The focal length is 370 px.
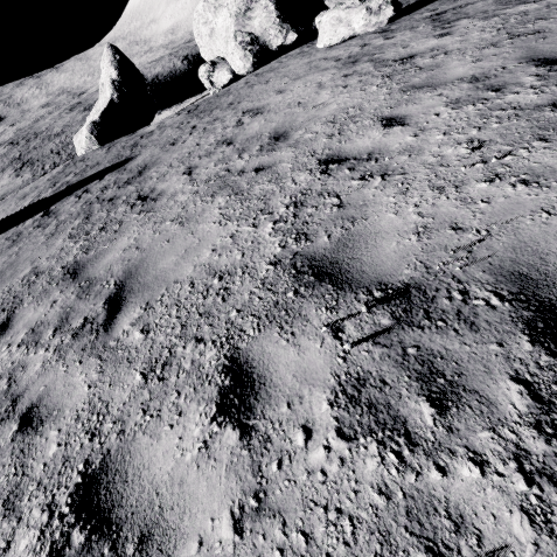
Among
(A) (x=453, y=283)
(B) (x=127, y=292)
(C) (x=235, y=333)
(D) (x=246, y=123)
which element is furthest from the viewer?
(D) (x=246, y=123)

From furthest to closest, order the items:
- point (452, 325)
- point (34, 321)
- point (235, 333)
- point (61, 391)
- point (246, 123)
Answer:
point (246, 123), point (34, 321), point (61, 391), point (235, 333), point (452, 325)

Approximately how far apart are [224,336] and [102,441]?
1.08 metres

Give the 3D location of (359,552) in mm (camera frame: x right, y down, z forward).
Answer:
(335, 1122, 1595)

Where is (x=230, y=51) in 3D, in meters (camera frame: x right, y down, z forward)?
(-2.56, -12.26, 19.55)

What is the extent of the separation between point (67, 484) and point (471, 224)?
3309 millimetres

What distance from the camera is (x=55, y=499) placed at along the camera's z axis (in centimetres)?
250

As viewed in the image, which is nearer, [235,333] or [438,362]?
[438,362]

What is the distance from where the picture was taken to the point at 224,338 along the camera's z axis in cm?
297

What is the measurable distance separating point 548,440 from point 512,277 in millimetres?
1008

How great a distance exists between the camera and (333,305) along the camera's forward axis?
2727 millimetres

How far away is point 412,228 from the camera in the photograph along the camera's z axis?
118 inches

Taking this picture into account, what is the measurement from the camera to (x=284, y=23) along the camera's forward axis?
734 inches

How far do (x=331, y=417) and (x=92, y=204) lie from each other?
26.6 feet

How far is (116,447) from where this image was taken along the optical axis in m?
2.61

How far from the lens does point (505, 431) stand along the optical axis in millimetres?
1679

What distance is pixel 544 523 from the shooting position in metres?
1.41

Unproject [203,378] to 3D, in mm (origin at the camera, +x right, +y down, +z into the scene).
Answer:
(-528, 705, 2733)

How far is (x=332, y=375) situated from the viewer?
7.50 feet

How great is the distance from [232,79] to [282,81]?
38.1 ft

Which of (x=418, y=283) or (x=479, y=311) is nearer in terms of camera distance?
(x=479, y=311)

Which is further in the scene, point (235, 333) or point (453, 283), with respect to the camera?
point (235, 333)

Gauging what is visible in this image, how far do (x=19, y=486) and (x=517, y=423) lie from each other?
3136 mm
